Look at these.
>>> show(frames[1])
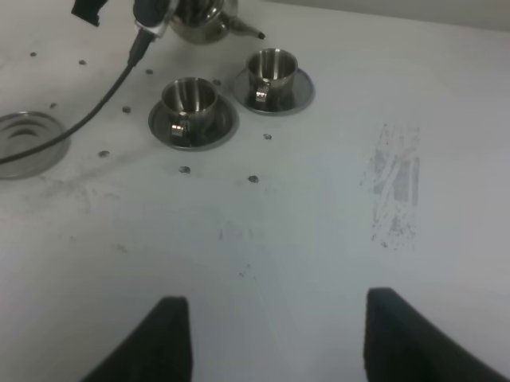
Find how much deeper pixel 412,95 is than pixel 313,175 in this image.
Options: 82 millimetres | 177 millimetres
82 millimetres
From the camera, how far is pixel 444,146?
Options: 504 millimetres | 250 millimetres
504 millimetres
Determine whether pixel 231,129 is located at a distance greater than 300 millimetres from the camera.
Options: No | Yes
Yes
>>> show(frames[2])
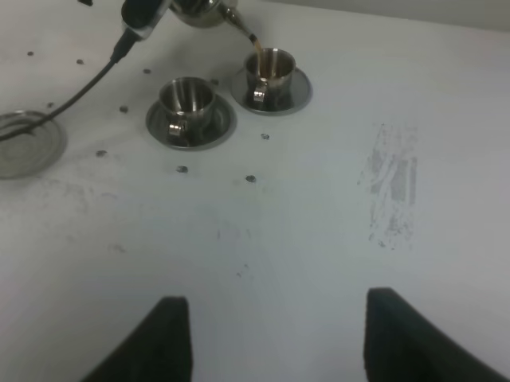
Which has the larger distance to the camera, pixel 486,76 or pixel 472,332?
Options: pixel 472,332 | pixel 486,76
pixel 486,76
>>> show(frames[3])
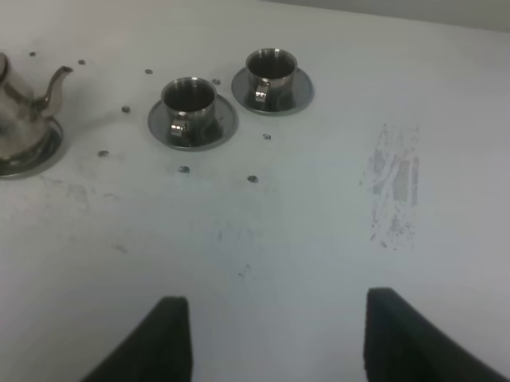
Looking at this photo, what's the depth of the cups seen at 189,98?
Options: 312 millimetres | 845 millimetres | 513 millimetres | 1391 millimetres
513 millimetres
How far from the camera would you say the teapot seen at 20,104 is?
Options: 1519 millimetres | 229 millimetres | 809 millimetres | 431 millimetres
431 millimetres
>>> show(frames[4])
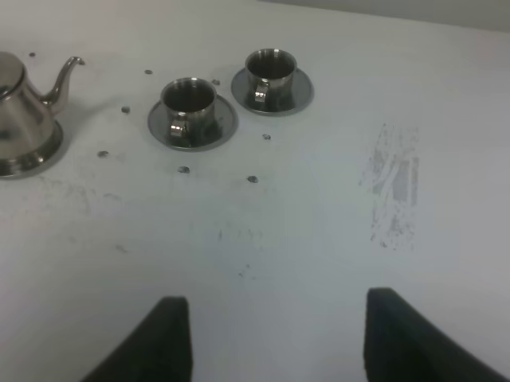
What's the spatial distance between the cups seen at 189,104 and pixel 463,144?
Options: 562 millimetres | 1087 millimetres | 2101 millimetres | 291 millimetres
291 millimetres
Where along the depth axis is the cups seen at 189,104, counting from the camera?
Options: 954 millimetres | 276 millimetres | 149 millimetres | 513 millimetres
513 millimetres
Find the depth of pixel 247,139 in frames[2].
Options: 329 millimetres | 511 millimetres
511 millimetres
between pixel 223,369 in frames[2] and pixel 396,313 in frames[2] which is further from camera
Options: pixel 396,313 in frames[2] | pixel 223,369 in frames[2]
pixel 223,369 in frames[2]
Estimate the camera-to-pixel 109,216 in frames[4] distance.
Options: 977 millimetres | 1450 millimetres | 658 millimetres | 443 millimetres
443 millimetres
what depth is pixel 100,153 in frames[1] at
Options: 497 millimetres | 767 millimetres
497 millimetres
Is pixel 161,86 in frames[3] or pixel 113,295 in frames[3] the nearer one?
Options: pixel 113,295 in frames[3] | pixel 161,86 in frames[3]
pixel 113,295 in frames[3]
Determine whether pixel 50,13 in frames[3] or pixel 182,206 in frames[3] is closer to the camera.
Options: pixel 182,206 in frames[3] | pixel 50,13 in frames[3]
pixel 182,206 in frames[3]
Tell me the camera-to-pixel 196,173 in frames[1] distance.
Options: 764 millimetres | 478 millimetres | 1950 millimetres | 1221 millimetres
478 millimetres
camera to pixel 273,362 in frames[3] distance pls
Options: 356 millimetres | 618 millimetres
356 millimetres
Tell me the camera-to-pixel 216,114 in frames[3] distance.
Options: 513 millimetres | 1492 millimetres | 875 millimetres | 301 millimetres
513 millimetres
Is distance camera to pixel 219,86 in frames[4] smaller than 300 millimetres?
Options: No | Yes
No
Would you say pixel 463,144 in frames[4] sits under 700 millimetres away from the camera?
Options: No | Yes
Yes
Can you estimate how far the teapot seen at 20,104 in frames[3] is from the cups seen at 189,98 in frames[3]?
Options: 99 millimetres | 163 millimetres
163 millimetres
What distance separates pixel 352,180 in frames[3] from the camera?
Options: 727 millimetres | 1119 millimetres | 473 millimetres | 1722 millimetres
473 millimetres
